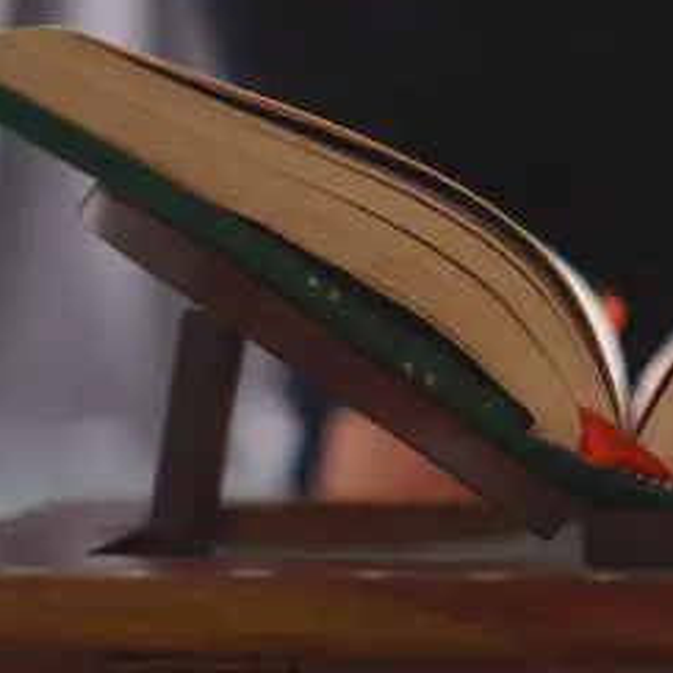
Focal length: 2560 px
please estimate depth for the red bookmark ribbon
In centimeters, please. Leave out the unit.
55.6

